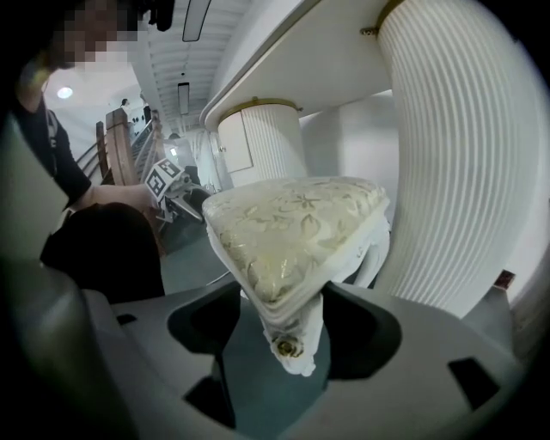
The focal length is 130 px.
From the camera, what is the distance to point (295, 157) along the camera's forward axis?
1.759 feet

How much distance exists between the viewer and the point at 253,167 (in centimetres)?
52.1

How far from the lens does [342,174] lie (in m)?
0.693

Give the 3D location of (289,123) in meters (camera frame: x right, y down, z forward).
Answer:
(0.048, -0.401, 0.470)

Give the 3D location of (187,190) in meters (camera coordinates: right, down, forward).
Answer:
(-0.239, -0.077, 0.301)

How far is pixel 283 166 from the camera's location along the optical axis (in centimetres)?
52.3

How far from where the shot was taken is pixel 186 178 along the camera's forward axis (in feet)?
0.949

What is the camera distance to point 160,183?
22.8 cm

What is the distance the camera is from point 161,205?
0.258 m

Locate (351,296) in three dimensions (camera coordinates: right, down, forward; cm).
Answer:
(4.2, 4.4, 6.1)

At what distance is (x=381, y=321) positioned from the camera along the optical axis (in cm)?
3.9

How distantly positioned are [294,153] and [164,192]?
49.5 centimetres

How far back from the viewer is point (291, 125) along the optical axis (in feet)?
1.577
